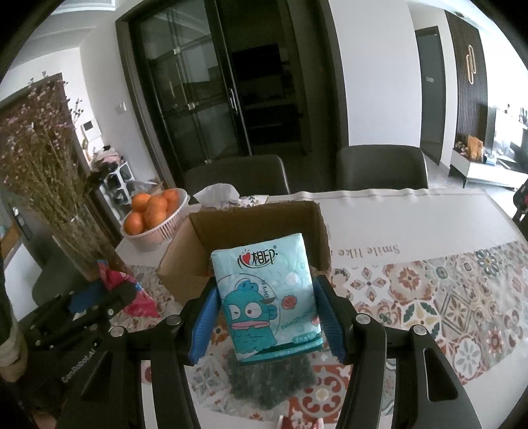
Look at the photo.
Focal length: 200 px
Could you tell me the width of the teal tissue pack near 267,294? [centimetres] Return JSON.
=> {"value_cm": 5.0}
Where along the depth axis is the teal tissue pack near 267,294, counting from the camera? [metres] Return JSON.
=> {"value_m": 0.103}
